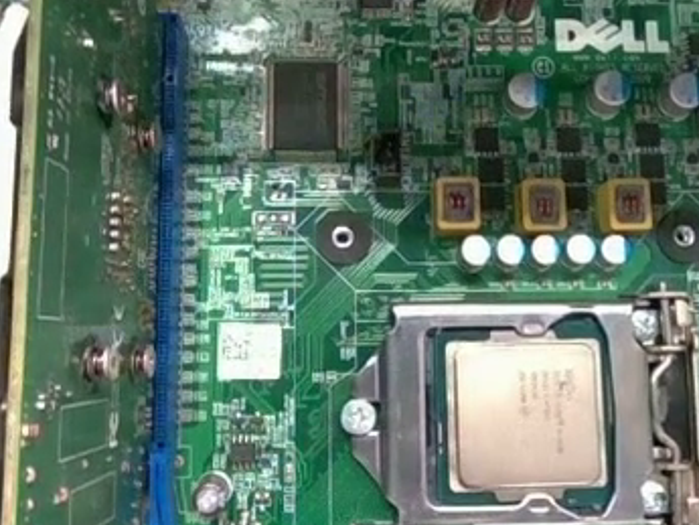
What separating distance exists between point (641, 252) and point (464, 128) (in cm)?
4.7

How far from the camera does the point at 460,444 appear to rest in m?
0.163

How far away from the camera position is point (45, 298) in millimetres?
104

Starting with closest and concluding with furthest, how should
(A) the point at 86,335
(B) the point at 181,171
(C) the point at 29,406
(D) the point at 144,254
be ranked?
(C) the point at 29,406 → (A) the point at 86,335 → (D) the point at 144,254 → (B) the point at 181,171

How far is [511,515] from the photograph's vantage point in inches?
6.36

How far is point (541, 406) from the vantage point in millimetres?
164

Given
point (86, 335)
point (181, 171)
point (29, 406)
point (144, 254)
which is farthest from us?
point (181, 171)

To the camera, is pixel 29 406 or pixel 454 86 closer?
pixel 29 406

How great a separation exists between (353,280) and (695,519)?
0.087m

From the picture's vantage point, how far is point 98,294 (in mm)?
124

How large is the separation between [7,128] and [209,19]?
0.284ft

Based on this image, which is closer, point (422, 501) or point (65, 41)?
point (65, 41)

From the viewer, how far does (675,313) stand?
168mm

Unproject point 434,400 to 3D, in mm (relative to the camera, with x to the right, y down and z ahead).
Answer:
(18, 28, 165)

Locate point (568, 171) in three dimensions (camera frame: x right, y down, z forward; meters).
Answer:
(0.048, -0.020, 0.175)

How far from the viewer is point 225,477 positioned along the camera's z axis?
0.543 ft

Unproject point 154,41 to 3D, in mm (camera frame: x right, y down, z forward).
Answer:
(-38, -44, 160)

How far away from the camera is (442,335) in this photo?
16.7 centimetres

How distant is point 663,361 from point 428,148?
2.67 inches

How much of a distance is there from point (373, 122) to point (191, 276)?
0.052 m

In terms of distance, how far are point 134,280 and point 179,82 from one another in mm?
49

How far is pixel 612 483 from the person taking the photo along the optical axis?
0.535 ft

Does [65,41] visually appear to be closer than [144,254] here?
Yes
